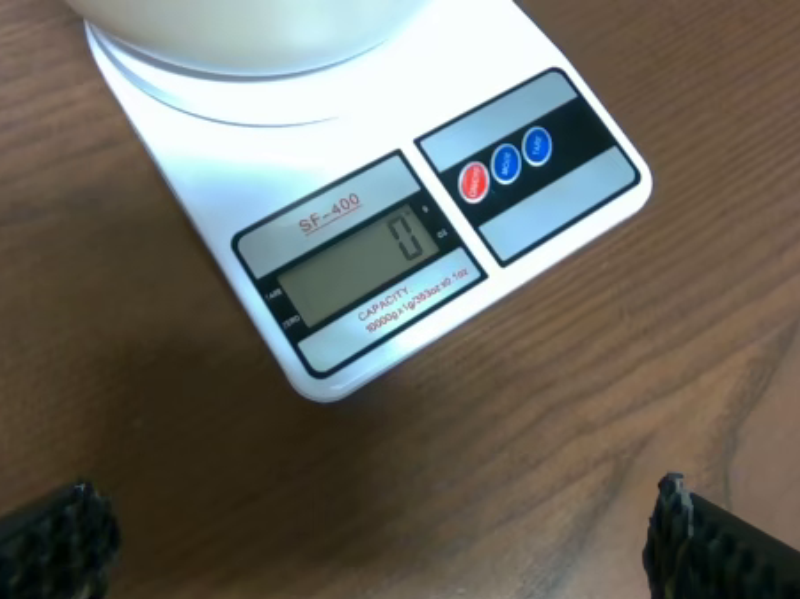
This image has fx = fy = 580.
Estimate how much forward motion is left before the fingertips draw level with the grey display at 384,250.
112 mm
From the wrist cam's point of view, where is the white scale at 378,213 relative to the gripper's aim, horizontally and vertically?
left 2 mm and up 19 mm
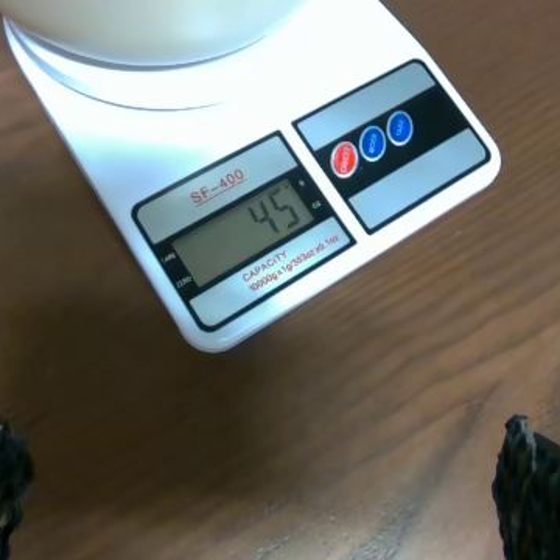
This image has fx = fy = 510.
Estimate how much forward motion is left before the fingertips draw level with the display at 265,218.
111 mm
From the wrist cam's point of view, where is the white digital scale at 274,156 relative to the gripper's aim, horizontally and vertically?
right 4 mm and up 29 mm
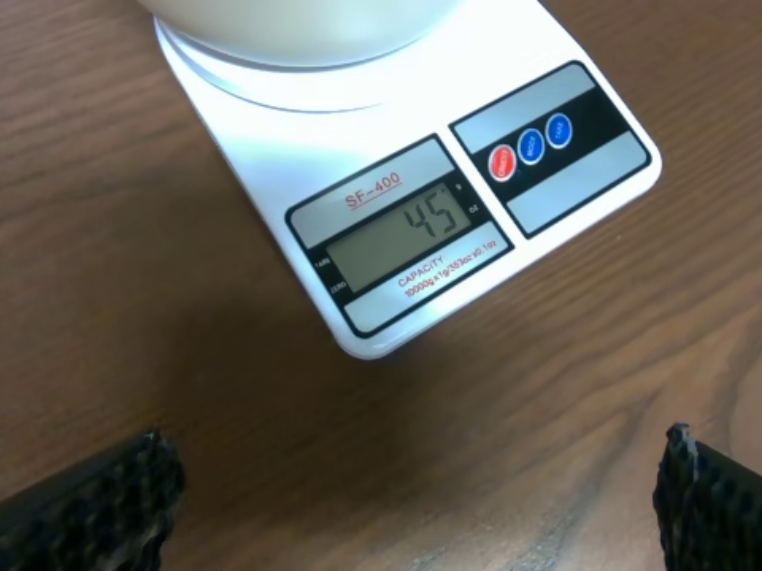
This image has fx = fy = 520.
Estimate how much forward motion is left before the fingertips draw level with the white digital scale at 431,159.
128 mm
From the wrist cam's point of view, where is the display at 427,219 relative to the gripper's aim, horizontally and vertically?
right 2 mm and up 10 mm
